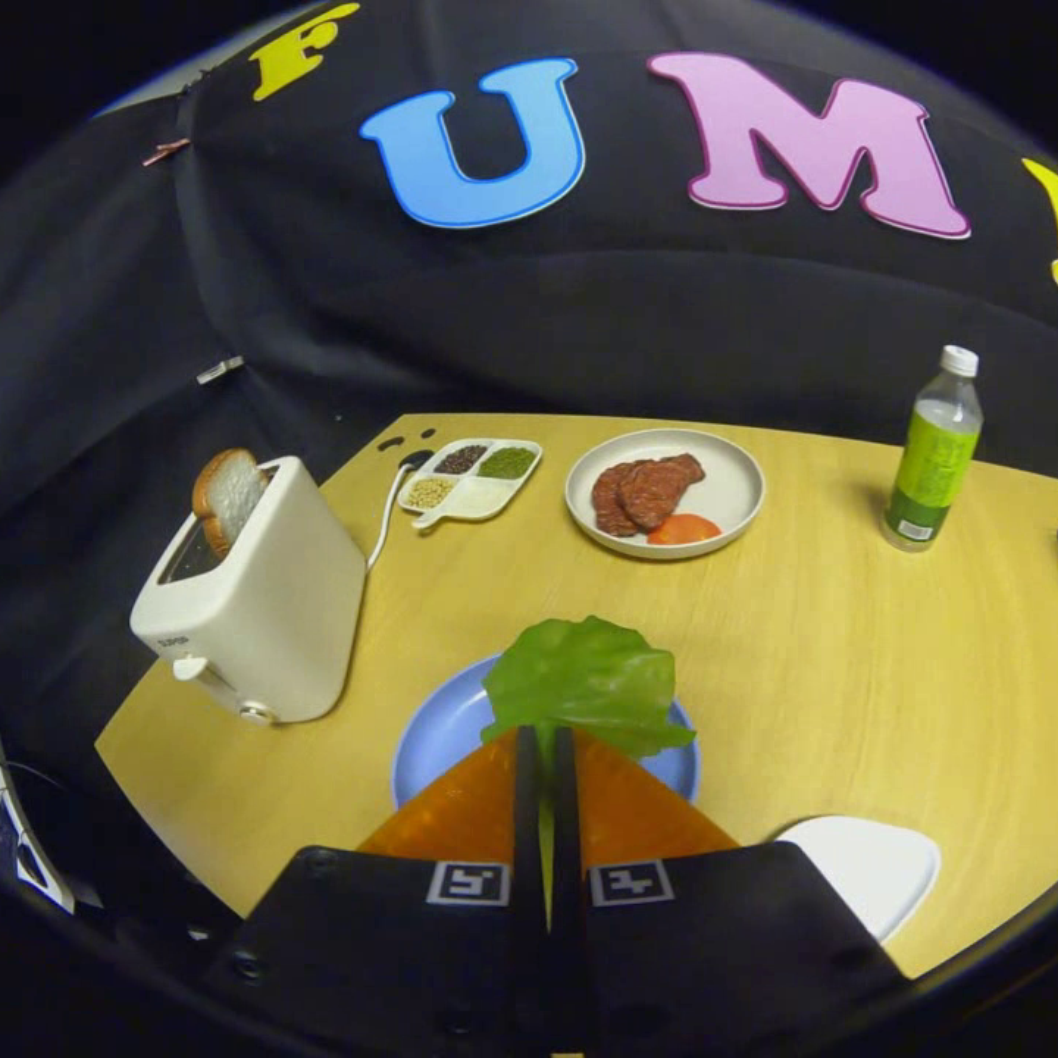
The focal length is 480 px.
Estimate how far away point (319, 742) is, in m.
0.337
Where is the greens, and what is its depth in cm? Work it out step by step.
Pixel: (587, 684)
Edge pixels: (487, 673), (673, 695)
Size in pixels = √((673 - 487)² + (695 - 673)²) = 187 px
True size ≈ 6.8 cm
Depth = focal length · true size / size in pixels = 480 · 6.8 / 187 = 17.5 cm
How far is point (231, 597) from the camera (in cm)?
25.8
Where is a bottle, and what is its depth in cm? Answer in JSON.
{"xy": [933, 456], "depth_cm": 29.0}
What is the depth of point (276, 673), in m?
0.299
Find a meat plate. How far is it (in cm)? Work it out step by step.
Pixel: (731, 492)
Edge pixels: (565, 494), (764, 494)
Size in pixels = 764 - 565 = 199 px
True size ≈ 20.2 cm
Depth = focal length · true size / size in pixels = 480 · 20.2 / 199 = 48.7 cm
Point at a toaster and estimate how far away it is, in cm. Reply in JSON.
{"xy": [260, 595], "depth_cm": 28.5}
